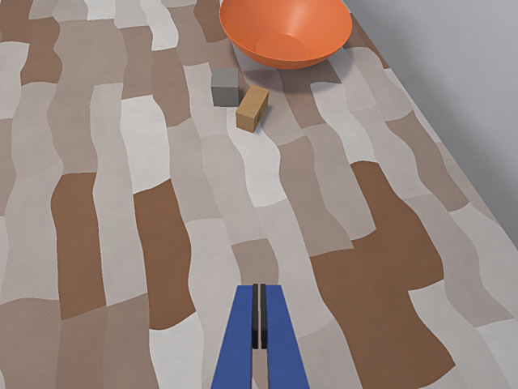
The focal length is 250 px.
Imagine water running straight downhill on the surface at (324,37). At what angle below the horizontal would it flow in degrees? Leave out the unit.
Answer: 40
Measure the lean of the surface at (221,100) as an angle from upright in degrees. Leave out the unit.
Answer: 0
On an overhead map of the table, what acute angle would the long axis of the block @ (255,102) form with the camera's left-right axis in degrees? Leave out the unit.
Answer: 68
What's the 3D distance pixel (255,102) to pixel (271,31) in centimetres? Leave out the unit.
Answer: 22.4
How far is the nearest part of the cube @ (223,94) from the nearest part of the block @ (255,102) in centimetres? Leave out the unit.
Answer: 1.4
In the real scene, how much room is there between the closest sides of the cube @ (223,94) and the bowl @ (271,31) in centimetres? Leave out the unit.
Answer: 2.5
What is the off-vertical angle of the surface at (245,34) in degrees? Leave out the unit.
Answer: 52
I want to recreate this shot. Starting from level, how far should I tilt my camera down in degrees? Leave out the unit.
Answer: 66
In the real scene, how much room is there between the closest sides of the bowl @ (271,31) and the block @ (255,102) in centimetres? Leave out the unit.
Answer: 3.9
